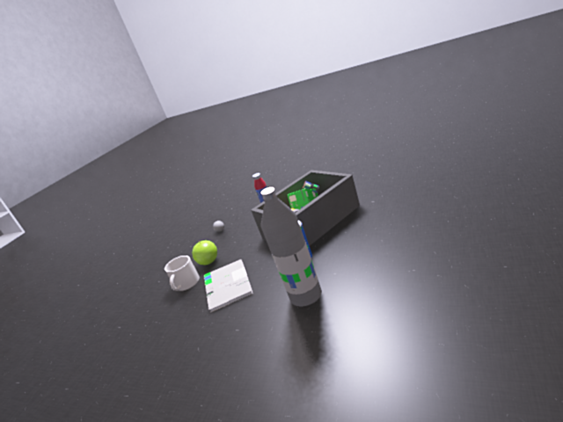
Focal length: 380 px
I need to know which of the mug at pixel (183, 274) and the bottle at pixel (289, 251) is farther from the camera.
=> the mug
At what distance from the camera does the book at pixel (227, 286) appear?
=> 112.9 centimetres
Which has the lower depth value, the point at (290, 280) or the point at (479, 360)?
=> the point at (479, 360)
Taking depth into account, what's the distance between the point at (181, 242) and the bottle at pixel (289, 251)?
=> 75.6 centimetres
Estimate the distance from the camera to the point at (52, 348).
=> 114.9 centimetres
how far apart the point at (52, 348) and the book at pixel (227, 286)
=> 56.4 centimetres
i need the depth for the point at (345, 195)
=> 127.2 centimetres
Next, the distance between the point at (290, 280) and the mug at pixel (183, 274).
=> 41.4 centimetres
